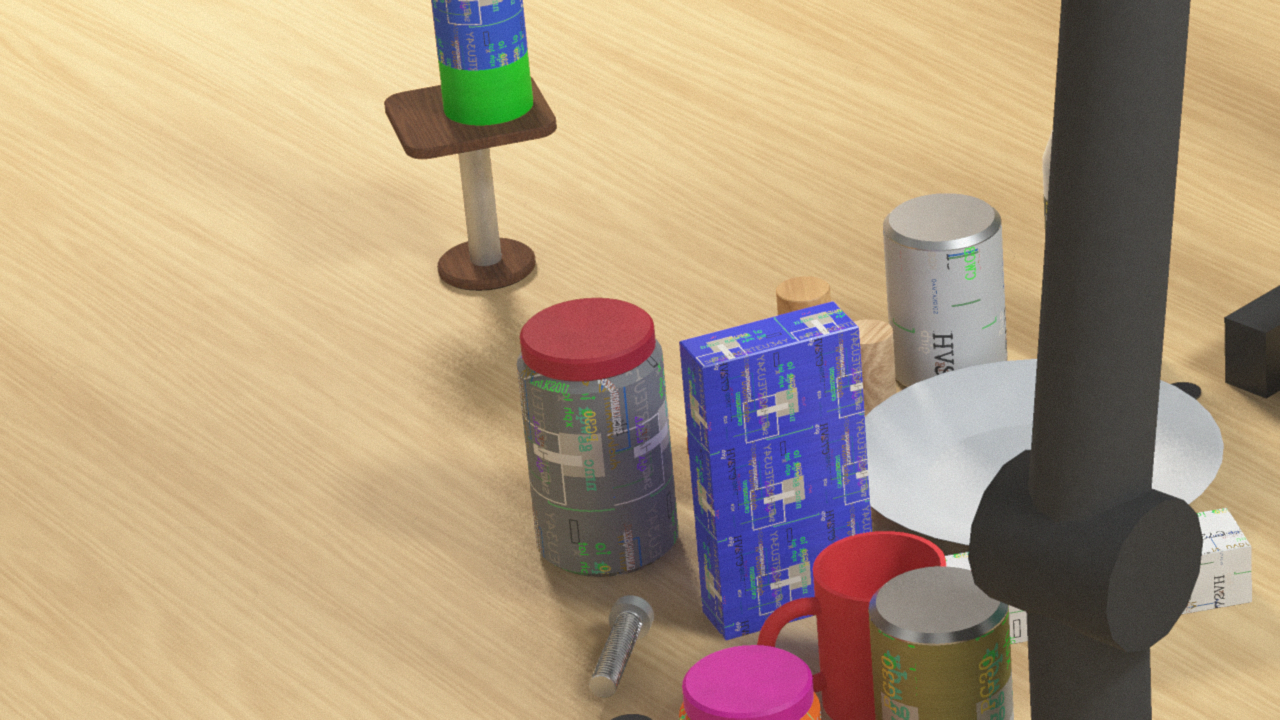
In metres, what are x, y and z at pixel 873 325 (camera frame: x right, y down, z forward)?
(0.146, -0.022, 2.568)

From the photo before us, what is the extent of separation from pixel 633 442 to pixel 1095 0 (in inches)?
21.46

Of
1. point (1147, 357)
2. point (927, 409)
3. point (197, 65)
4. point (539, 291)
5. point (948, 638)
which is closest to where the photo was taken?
point (1147, 357)

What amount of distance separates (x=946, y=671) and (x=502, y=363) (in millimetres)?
600

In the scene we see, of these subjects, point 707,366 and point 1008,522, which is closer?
point 1008,522

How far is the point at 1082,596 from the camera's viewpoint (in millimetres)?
2026

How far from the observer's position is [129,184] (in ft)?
9.685

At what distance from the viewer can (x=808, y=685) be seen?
212.7 cm

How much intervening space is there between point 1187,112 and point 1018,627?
0.697 meters

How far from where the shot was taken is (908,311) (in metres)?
2.561

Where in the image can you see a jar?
(597, 437)

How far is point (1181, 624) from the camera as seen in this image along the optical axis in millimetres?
2332

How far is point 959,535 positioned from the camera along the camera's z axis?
2.405 m

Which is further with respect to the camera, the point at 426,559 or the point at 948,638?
the point at 426,559

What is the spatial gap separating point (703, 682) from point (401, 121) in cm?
70.0

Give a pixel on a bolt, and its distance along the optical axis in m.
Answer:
(620, 643), 2.327 m

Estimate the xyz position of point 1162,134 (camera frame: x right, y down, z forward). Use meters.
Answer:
(0.250, -0.108, 1.961)

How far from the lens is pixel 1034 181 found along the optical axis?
9.312ft

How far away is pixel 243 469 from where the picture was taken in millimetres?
2576
